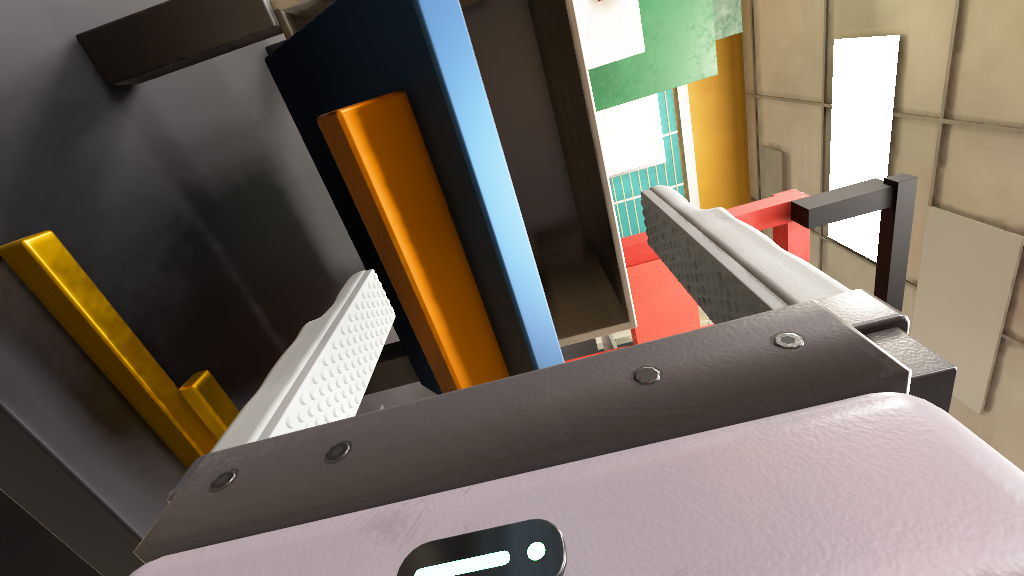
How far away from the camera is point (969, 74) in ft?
7.551

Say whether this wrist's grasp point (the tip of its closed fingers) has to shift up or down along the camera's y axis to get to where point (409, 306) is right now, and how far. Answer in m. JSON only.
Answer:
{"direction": "down", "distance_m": 0.022}

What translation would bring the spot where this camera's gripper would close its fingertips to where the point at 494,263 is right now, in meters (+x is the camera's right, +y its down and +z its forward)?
(-0.007, 0.002, 0.017)

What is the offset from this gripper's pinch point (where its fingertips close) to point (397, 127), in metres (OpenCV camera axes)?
(-0.046, -0.052, -0.004)

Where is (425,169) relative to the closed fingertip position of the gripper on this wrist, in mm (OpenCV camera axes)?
(-37, -38, 7)

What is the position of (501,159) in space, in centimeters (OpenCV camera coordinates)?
(-0.4, -5.4, 18.9)

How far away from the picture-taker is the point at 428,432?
71mm

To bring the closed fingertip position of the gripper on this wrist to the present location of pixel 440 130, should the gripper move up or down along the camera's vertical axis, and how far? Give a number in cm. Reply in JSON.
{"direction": "up", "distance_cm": 5.0}

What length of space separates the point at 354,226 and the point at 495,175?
6.06 inches

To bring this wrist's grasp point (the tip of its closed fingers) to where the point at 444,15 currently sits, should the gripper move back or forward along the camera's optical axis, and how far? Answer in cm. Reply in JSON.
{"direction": "back", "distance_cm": 2.4}

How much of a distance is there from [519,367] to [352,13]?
176 mm

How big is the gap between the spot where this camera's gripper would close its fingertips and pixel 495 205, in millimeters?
24

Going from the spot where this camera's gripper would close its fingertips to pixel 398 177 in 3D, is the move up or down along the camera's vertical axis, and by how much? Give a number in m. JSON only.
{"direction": "up", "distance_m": 0.033}

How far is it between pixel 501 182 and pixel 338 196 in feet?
0.507

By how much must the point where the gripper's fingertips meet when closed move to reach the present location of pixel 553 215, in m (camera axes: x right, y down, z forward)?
(0.058, -0.087, 0.436)

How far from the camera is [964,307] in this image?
265.3 centimetres

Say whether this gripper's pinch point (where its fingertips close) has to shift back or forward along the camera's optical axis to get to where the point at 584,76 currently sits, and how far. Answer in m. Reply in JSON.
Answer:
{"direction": "forward", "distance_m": 0.111}

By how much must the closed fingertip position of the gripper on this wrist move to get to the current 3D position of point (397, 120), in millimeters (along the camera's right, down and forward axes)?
(-46, -55, -4)

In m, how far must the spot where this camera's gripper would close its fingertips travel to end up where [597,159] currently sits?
0.169

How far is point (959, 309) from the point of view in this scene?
2.691 meters
